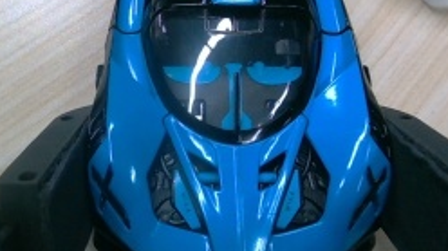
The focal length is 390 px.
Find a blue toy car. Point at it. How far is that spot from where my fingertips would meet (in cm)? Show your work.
Where the fingertips would meet: at (226, 132), depth ≈ 11.4 cm
Blue toy car: at (239, 148), depth ≈ 7.6 cm
Forward = object depth - fingertip depth = 7.6 - 11.4 = -3.8 cm
Right of the fingertips ≈ -0.1 cm
Down from the fingertips ≈ 0.1 cm
Straight-line distance = √(forward² + right² + down²) = √((-3.8)² + (-0.1)² + 0.1²) = 3.8 cm
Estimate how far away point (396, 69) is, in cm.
12.5
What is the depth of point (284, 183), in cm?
7.4
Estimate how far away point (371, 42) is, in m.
0.131
